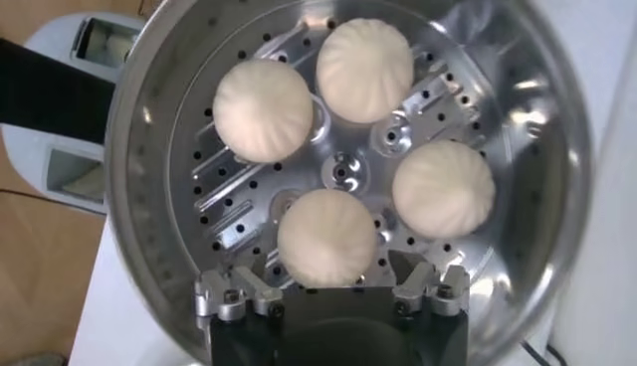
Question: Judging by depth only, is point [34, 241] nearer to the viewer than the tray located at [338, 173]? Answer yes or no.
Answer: no

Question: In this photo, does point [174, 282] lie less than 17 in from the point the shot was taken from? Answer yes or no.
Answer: yes

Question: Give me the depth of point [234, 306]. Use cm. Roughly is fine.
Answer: I'd say 14 cm.

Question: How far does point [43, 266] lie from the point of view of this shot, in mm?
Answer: That's 1157 mm.

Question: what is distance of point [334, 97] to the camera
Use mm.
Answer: Point [334, 97] sits about 238 mm away.

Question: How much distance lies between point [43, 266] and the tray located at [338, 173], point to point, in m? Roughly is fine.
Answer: Straight line: 1.37 m.

